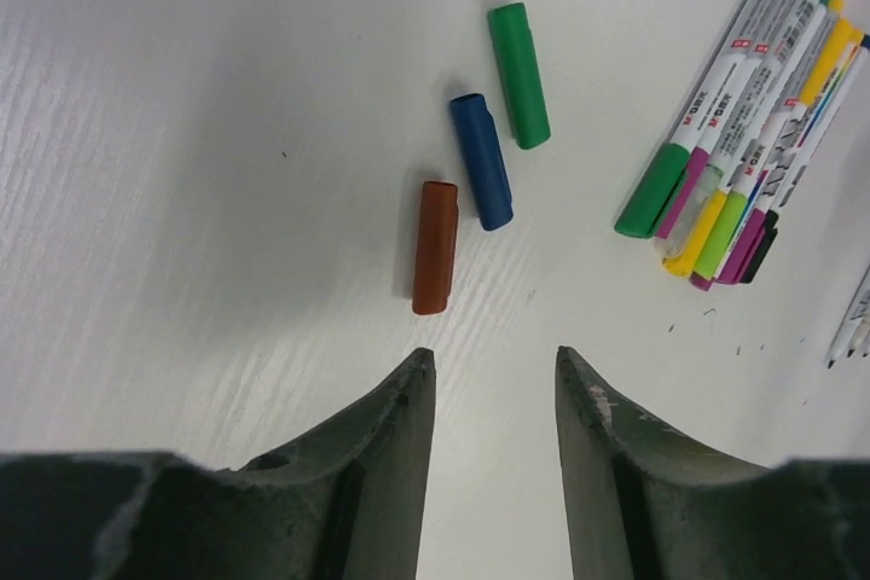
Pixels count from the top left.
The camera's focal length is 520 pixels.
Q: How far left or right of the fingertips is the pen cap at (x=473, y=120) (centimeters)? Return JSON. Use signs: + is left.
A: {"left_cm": 0.6}
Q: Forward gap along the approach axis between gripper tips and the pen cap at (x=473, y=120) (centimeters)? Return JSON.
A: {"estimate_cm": 5.9}
